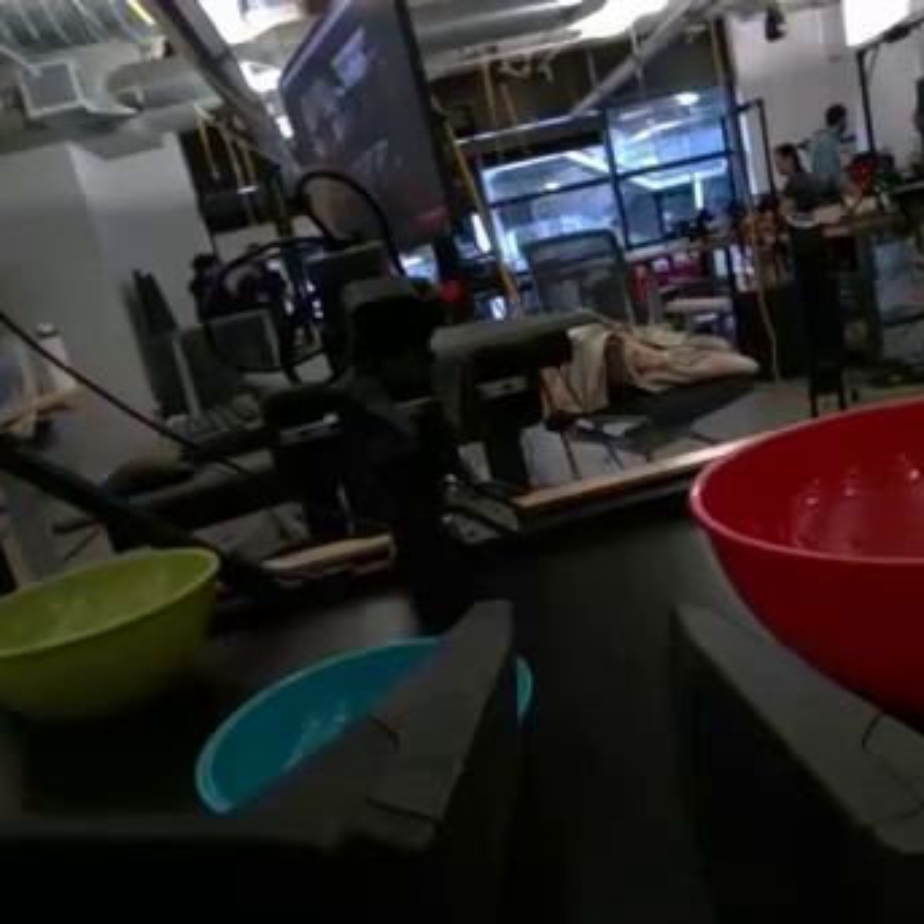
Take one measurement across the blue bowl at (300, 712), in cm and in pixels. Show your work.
Physical span ≈ 12.4 cm
Opposite edges: (197, 787), (398, 642)
Apparent span = √((398 - 197)² + (787 - 642)²) = 248 px
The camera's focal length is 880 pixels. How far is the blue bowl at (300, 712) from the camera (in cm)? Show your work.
Distance from the camera = focal length · physical span / apparent span = 880 · 12.4 / 248 = 44.0 cm
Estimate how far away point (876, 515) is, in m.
0.500
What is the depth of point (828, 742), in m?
0.070
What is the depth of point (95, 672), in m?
0.554
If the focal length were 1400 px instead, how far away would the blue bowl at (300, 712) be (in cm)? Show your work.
Distance from the camera = focal length · physical span / apparent span = 1400 · 12.4 / 248 = 70.0 cm
